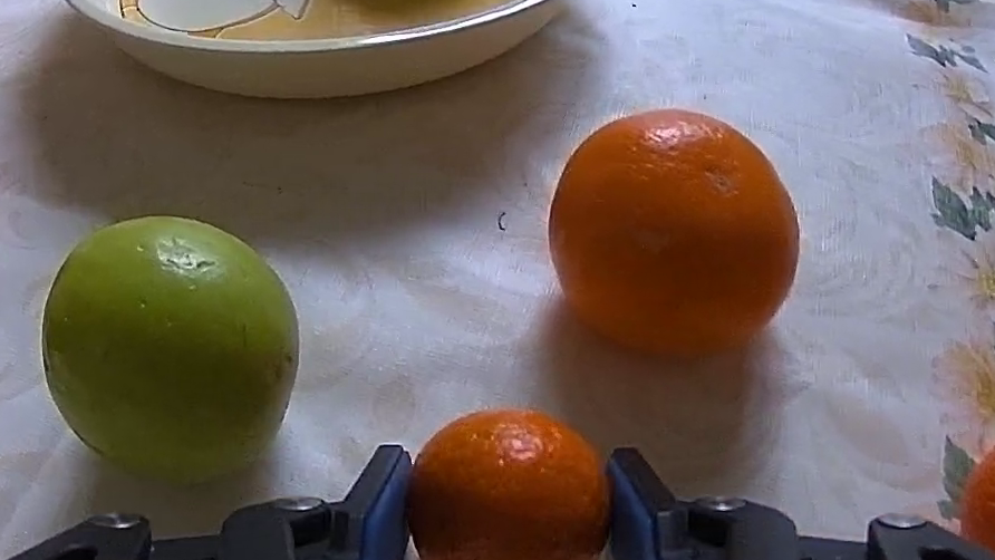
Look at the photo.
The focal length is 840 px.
> Measured horizontally, which side edge of the photo is a shorter distance from the orange-coloured fruit at column 673, row 231: right or left?
right
> To drag the orange-coloured fruit at column 673, row 231 away from the centre of the photo, which way should it be pulled, left or right?
right
